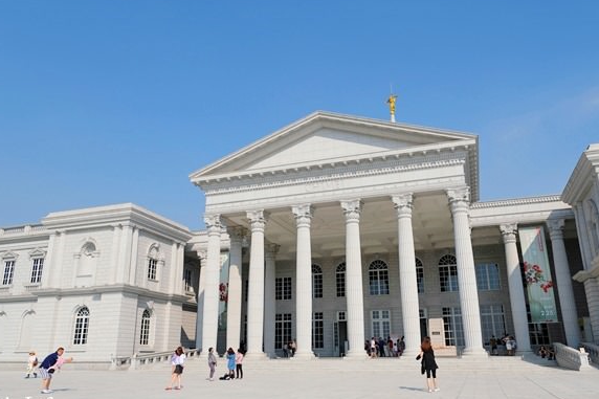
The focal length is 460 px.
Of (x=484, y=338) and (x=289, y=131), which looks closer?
(x=289, y=131)

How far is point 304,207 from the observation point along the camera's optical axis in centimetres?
2768

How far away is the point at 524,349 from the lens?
2766 centimetres

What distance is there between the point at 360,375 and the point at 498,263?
809 inches

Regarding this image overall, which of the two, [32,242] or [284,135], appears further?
[32,242]

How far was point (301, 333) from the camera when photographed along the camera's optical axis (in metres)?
25.7

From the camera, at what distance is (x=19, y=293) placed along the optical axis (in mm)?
38714

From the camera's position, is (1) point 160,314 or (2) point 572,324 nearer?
(2) point 572,324

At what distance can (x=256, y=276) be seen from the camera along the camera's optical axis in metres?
27.4

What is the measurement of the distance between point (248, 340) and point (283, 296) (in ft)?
45.8

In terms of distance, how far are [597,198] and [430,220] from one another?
1139 cm

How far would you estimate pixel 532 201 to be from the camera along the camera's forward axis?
1242 inches

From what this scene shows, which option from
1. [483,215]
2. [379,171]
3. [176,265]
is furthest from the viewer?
[176,265]

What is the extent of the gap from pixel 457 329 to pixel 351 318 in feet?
47.9

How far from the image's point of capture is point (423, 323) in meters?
36.6

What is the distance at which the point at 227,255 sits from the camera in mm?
36970

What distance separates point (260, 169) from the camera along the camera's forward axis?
94.8 feet

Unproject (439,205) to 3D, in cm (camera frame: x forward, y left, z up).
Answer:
(2950, -908, -41)

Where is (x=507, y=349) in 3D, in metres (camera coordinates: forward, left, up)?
(28.52, -13.14, -9.46)

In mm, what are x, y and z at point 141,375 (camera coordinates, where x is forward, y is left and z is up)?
(24235, 8309, -9282)

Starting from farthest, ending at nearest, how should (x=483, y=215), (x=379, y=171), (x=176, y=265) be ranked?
(x=176, y=265), (x=483, y=215), (x=379, y=171)

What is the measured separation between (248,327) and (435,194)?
1337cm

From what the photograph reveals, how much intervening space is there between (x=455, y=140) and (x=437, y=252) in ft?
49.0
